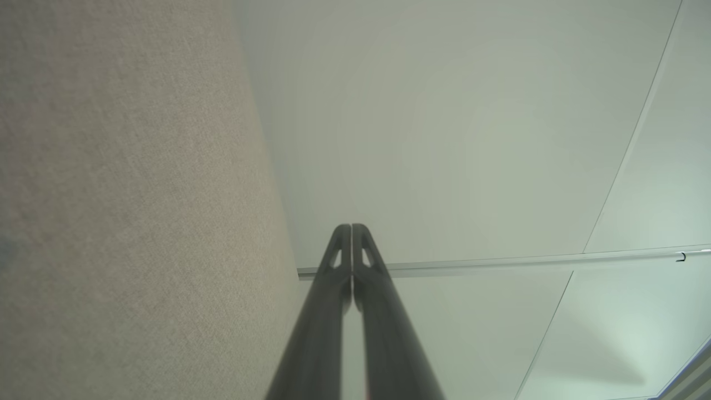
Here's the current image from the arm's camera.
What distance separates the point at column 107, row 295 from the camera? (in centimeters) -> 13.9 centimeters.
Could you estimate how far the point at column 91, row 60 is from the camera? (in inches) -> 5.3 inches.
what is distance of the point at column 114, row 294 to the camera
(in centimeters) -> 14.3 centimeters.
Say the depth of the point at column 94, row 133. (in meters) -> 0.135 meters.
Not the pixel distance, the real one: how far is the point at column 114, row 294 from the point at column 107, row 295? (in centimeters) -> 0.4 centimeters.
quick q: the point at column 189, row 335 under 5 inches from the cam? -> No.
